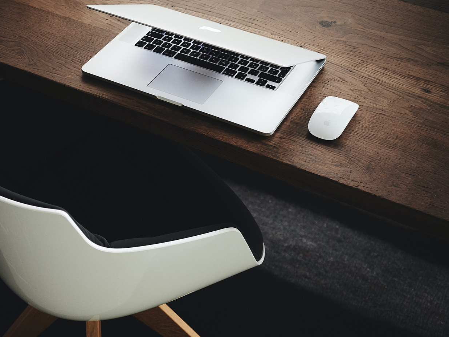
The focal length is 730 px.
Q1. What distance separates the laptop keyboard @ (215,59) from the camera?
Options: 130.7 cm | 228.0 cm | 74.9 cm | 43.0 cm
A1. 130.7 cm

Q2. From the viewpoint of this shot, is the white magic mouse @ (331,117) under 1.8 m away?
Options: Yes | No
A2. Yes

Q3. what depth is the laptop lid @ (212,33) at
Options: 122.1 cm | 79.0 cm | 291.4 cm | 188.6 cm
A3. 122.1 cm

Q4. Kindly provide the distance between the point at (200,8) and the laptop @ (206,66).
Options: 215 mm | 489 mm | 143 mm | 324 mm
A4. 215 mm

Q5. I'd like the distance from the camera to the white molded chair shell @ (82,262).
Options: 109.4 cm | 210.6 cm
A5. 109.4 cm

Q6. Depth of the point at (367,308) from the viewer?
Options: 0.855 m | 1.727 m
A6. 1.727 m

